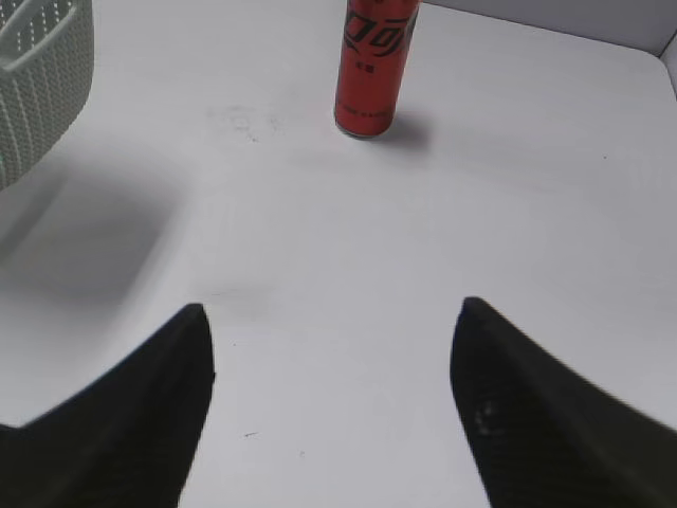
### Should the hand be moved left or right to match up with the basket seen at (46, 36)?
Horizontally, the basket seen at (46, 36) is offset from the gripper to the left.

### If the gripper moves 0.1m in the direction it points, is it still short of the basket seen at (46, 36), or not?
Yep

